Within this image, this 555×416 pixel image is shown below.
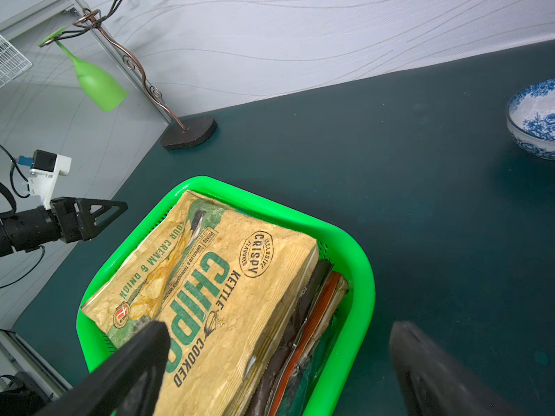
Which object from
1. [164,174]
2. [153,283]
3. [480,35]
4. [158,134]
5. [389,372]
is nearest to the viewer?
[389,372]

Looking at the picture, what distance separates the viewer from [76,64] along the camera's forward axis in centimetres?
55.3

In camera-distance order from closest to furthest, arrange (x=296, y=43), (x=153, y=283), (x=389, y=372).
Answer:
(x=389, y=372)
(x=153, y=283)
(x=296, y=43)

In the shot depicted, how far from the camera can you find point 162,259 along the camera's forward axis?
0.338 metres

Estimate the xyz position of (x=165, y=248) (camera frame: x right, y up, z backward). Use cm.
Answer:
(-16.8, -5.6, -35.0)

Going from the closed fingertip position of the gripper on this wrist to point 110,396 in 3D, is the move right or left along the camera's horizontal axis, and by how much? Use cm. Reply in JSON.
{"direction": "left", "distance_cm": 4.6}

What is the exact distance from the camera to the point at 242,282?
236mm

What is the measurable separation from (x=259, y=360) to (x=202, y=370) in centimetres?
5.5

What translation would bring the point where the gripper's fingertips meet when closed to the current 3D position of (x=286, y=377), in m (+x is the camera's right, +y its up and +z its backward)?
(0.008, -0.098, -0.124)

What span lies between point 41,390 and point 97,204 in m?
0.303

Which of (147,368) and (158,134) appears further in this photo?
(158,134)

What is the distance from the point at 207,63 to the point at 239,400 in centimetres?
74.5

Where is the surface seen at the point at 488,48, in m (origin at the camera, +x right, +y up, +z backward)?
(0.413, 0.291, -0.451)

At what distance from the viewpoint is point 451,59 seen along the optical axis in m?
0.485

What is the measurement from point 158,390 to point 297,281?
0.146 m

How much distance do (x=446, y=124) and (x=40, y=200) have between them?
0.722 meters

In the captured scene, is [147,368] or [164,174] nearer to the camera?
[147,368]

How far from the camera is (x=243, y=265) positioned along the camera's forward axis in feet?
0.804

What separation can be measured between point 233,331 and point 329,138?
1.286 feet

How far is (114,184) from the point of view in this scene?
744 millimetres

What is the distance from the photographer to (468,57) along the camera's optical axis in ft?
1.534

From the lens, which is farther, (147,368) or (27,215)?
(27,215)

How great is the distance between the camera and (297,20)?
0.525 metres

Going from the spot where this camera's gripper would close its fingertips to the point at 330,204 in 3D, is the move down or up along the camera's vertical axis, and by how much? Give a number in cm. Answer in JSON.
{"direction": "up", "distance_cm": 5.4}

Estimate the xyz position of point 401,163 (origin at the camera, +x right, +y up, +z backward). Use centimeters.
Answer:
(20.4, 6.9, -38.5)

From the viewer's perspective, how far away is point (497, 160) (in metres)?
0.328

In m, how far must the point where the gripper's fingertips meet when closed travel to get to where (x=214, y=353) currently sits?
0.151
